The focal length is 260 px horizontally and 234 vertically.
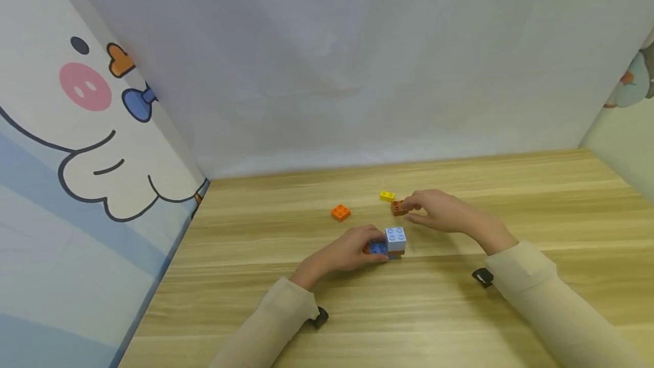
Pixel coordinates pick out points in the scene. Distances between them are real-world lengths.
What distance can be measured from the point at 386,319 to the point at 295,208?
0.324 m

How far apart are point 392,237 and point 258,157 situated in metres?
0.418

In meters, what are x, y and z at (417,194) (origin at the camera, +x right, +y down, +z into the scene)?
(0.160, 0.020, 0.483)

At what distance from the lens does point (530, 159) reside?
1.950 feet

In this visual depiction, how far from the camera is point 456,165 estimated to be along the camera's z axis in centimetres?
62.2

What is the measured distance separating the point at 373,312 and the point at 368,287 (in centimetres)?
5.0

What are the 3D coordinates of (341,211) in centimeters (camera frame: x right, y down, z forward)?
(2.3, 6.6, 58.6)

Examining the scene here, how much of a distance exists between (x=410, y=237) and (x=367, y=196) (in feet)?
0.469

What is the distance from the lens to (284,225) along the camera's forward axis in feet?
1.964

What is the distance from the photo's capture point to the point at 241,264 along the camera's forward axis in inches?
20.98

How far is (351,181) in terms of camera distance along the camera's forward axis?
65.9cm

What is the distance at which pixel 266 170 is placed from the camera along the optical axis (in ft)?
2.332

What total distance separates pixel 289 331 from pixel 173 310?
0.261m

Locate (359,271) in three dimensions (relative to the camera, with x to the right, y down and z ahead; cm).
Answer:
(5.5, 18.5, 50.7)

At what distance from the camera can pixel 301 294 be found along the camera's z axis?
15.16 inches

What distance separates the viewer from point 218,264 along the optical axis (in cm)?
54.5

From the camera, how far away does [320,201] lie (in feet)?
2.077
